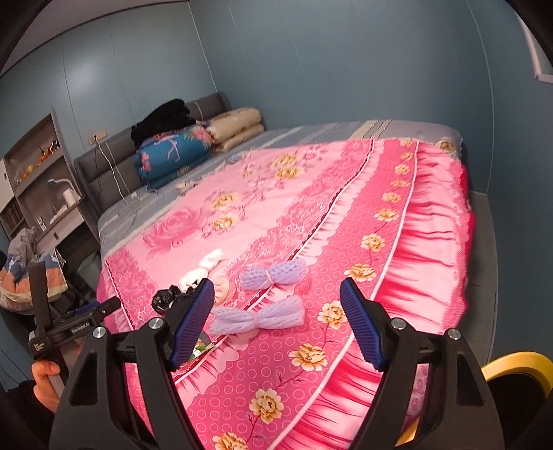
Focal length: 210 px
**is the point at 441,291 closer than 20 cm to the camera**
no

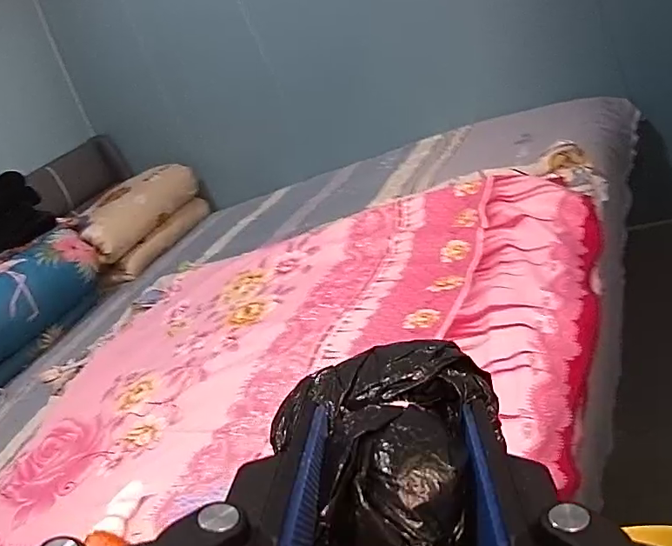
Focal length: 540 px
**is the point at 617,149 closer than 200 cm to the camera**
yes

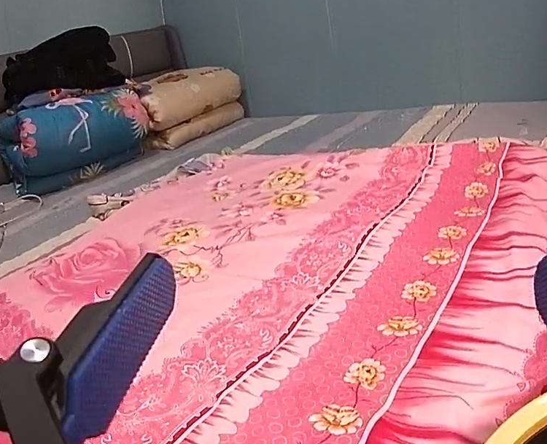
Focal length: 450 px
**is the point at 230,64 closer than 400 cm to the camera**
yes

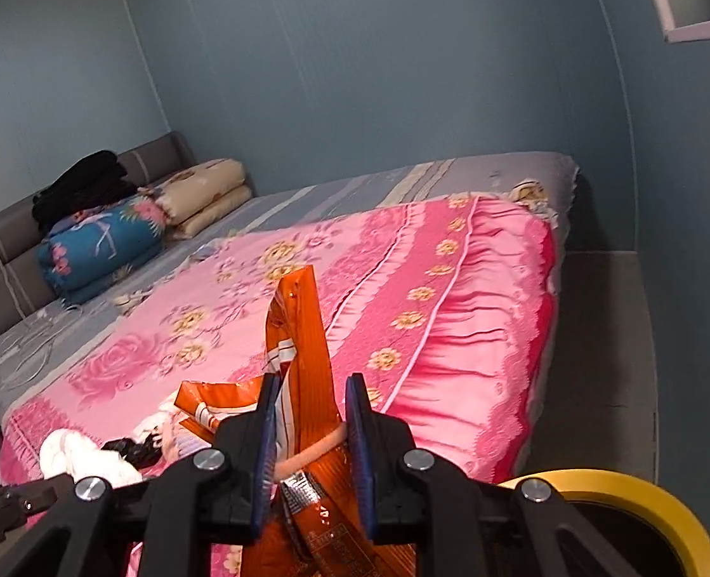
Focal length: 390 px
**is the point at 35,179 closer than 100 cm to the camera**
no

